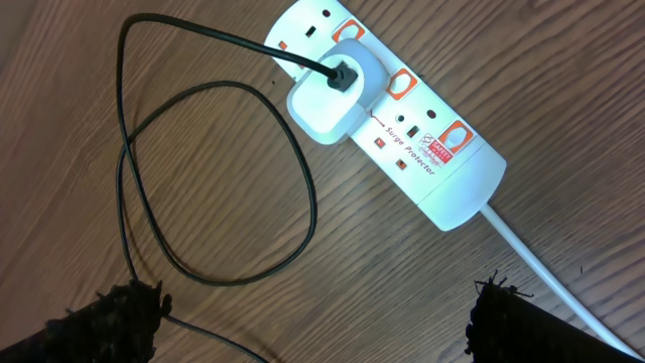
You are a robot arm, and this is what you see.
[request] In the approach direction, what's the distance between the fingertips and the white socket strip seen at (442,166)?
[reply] 143 mm.
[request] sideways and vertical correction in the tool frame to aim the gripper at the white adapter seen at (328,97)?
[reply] Right by 5 mm and up by 31 mm.
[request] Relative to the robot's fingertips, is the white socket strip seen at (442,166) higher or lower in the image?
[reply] Higher.
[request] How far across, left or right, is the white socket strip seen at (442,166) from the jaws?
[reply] Right by 87 mm.
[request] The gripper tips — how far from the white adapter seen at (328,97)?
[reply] 152 mm.
